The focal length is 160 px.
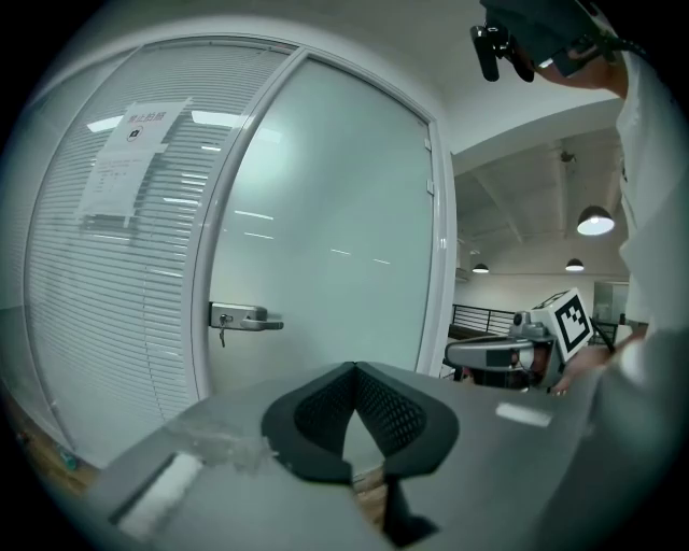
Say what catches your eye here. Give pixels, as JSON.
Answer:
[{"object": "paper notice", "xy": [136, 156]}]

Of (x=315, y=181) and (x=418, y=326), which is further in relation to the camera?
(x=418, y=326)

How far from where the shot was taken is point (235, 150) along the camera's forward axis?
0.355 meters

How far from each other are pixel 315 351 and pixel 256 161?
656 mm

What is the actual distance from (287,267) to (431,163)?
957mm

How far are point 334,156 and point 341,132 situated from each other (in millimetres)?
140

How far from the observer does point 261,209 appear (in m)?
0.438

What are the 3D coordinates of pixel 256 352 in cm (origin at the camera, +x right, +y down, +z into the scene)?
(-27.7, 23.2, 43.7)

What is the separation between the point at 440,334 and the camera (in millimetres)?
726

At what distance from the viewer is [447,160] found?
2.496ft

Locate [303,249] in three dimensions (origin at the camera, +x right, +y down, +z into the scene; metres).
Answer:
(-0.139, -0.089, 0.502)

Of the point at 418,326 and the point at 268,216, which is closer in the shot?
the point at 268,216

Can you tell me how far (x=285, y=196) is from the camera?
0.468 metres

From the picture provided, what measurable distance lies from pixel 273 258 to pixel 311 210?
0.200 m

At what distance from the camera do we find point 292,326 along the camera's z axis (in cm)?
49.0

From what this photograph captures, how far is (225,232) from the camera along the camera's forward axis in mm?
396

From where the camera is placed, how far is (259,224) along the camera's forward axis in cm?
44.0

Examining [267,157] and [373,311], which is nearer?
[267,157]
